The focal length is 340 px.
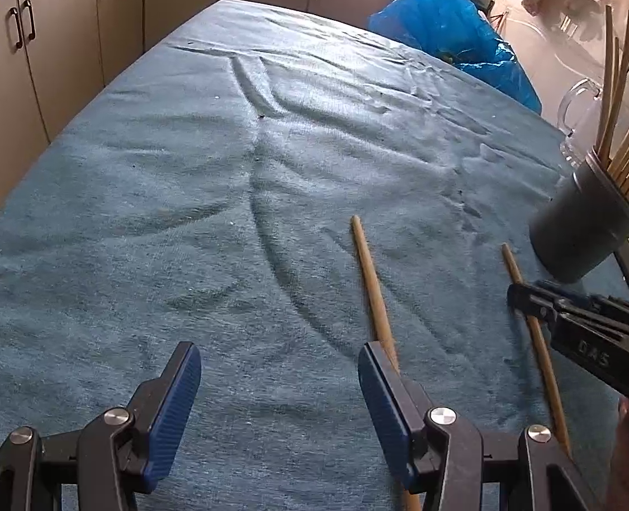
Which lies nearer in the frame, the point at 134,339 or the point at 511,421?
the point at 134,339

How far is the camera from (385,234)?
212mm

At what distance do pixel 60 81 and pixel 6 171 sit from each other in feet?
1.15

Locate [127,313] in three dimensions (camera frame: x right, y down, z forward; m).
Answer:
(-0.084, 0.027, 0.138)

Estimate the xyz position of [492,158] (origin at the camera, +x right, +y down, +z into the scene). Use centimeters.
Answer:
(19.2, -10.3, 32.3)

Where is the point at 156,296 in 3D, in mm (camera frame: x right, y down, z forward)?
(-73, 19, 147)

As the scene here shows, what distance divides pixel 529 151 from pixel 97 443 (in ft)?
1.64

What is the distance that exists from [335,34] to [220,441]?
482 mm

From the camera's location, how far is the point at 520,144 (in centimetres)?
38.2

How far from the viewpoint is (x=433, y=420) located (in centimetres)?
7.6

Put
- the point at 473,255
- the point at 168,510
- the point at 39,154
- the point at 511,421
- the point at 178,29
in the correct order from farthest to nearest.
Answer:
1. the point at 39,154
2. the point at 178,29
3. the point at 473,255
4. the point at 511,421
5. the point at 168,510

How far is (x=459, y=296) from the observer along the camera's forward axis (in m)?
0.20

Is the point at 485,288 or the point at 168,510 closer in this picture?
the point at 168,510

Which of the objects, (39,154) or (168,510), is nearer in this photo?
(168,510)

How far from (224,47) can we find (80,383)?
0.33m

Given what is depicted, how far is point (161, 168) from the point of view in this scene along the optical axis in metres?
0.19

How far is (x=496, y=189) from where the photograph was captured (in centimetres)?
29.0

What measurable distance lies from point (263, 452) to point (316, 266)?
0.321 ft

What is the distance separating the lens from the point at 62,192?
0.522ft

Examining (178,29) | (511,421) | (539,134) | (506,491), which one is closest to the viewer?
(506,491)

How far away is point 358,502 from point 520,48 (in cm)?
126.7

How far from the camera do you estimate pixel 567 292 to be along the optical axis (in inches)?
7.93

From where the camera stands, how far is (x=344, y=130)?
0.867 feet
